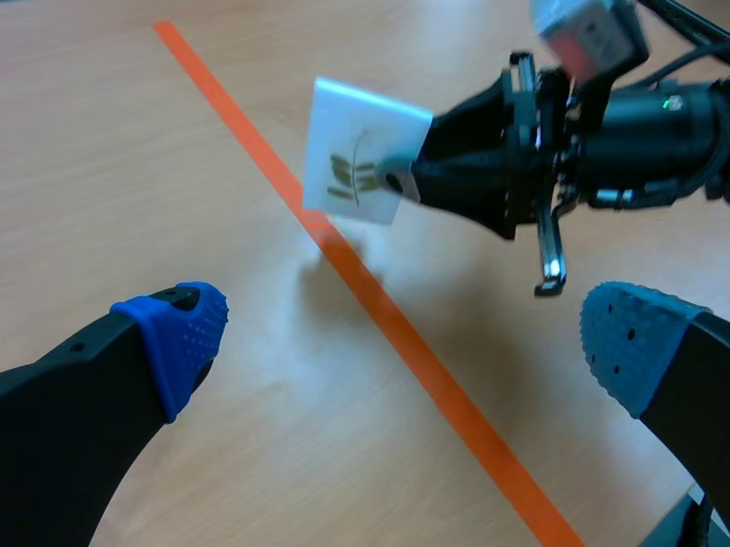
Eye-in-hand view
### Where along the depth axis is point column 128, row 78, counting from the camera in m?
0.379

### Please compute the straight-line distance between point column 134, row 129 and point column 128, row 78. (in m)
0.065

### Work out which of point column 242, row 213 and point column 81, row 352 is closer to the camera.
point column 81, row 352

### depth of point column 405, row 230
(in m)
0.328

### Estimate how far point column 242, row 213 lies from point column 81, row 352 in the physical scene. (in m)
0.258

### What distance is point column 187, row 378 from the camera at in m?
0.097

### Judge whether point column 134, row 129 lies more than 0.8 m away from the camera. Return a boolean.
False

